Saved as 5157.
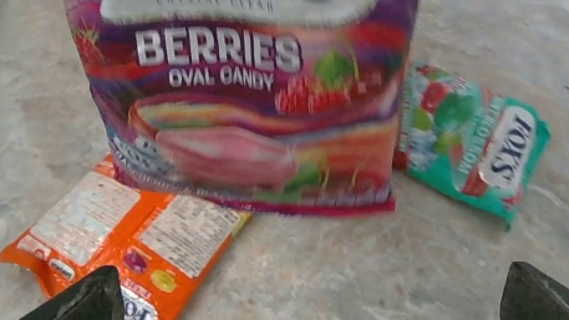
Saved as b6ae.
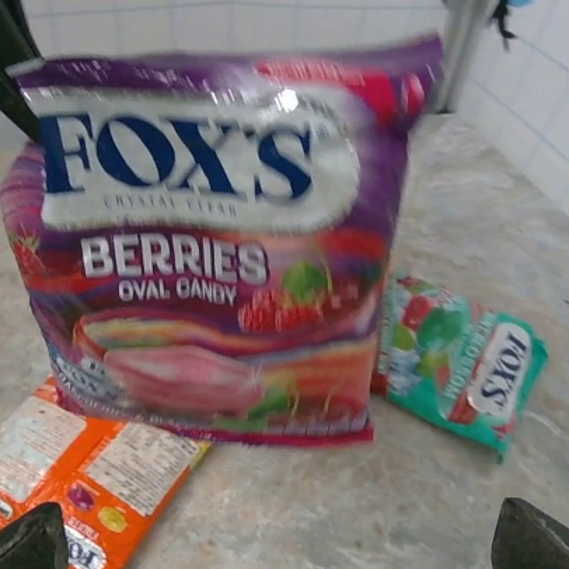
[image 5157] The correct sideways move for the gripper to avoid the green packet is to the left.
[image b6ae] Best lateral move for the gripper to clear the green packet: left.
